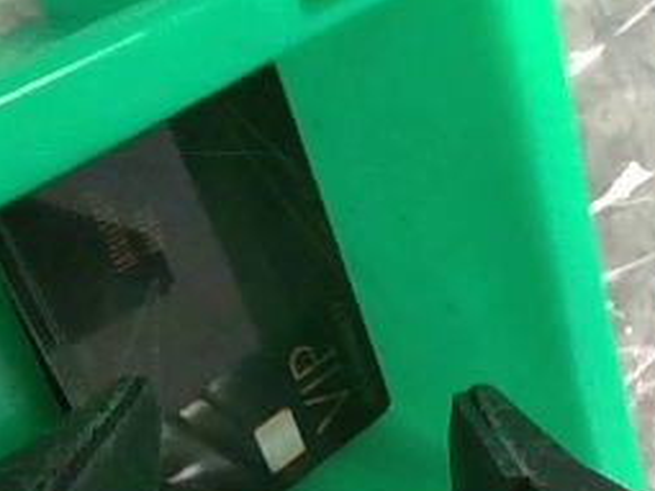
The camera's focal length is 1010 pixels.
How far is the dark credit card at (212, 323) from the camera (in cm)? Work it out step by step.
Physical span ≈ 5.6 cm
Endpoints: (68, 400), (340, 256)
Span in the image = √((340 − 68)² + (400 − 256)²) = 308 px
Depth = focal length × physical span ÷ span in the image = 1010 × 5.6 ÷ 308 = 18.4 cm
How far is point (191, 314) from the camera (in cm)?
17.8
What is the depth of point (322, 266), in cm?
18.9
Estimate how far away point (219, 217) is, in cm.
17.6
